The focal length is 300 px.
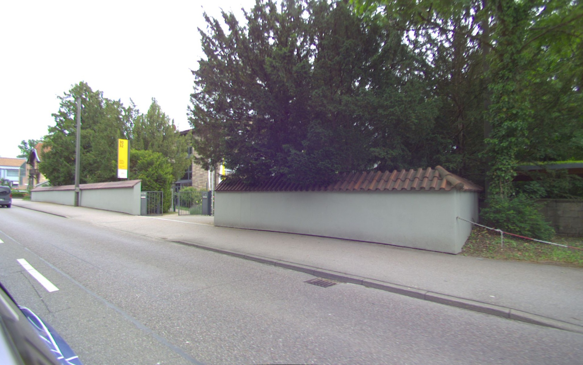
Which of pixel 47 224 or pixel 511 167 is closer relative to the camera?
pixel 511 167

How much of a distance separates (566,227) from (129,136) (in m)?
27.8

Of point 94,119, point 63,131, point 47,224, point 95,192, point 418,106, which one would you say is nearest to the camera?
point 418,106

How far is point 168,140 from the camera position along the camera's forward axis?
25610 mm

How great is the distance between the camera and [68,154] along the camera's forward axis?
3282cm

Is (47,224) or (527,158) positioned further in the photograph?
(47,224)

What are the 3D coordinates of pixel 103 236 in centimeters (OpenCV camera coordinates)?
(-641, 185, 1058)

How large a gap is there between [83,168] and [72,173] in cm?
133

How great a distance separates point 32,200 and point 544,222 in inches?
1996

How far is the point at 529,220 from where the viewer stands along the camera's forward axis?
27.9 feet

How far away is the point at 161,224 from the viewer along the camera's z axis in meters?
14.5

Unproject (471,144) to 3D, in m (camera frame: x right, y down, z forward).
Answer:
(8.09, -1.58, 13.26)

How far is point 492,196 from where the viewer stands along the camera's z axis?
32.0 ft

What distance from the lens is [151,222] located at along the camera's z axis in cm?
1550

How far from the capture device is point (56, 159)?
32.2m

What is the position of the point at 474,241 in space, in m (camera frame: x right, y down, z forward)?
(5.13, 1.59, 8.31)

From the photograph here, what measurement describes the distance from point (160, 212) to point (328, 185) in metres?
17.3

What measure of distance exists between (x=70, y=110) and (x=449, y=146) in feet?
125

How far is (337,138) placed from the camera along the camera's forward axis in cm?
855

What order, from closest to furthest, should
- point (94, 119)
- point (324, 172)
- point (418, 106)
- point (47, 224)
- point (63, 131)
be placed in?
point (418, 106) → point (324, 172) → point (47, 224) → point (94, 119) → point (63, 131)

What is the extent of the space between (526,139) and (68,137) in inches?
1623

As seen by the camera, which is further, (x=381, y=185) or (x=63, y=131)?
(x=63, y=131)

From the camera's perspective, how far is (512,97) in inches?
363
